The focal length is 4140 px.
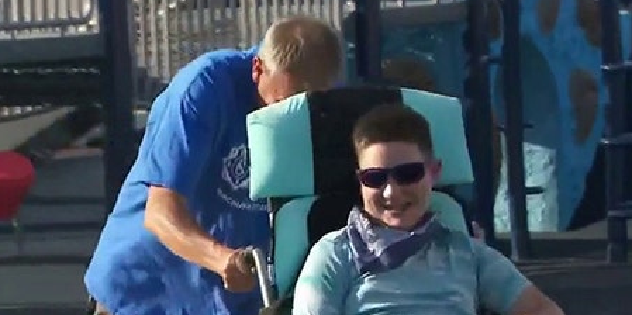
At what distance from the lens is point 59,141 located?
23687mm

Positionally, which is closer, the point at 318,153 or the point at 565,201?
the point at 318,153

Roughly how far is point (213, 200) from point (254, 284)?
2.29 ft

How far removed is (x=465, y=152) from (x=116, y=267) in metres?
0.89

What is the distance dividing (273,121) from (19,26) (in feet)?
27.9

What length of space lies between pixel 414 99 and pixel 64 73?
9778mm

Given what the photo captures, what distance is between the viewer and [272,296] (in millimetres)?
9254

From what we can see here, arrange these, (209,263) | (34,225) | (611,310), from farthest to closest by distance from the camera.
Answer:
(34,225)
(611,310)
(209,263)

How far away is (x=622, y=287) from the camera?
64.9ft

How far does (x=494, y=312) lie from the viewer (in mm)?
9425

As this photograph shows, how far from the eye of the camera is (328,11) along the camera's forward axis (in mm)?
19624

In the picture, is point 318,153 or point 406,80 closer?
point 318,153

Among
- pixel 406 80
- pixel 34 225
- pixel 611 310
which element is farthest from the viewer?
pixel 34 225

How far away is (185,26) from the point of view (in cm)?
1878

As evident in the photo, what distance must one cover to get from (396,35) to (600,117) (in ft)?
10.7

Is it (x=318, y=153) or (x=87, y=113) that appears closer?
(x=318, y=153)

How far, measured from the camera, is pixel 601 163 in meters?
25.4

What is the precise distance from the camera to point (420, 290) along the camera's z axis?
365 inches

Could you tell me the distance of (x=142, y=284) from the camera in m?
9.71

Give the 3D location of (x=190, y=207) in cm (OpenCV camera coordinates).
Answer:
(-29, 12, 957)

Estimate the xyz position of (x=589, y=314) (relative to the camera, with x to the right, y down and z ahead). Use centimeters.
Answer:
(120, 69, 1820)

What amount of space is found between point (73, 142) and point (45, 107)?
2.89 metres

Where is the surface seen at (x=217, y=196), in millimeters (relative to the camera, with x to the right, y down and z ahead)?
(-232, 91, 9747)
